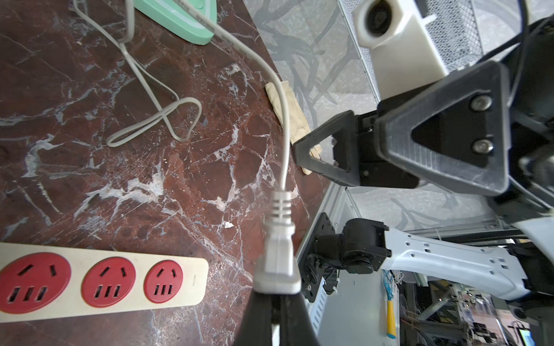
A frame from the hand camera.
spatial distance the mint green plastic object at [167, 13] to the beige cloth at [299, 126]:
35.8 centimetres.
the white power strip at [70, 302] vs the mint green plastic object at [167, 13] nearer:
The white power strip.
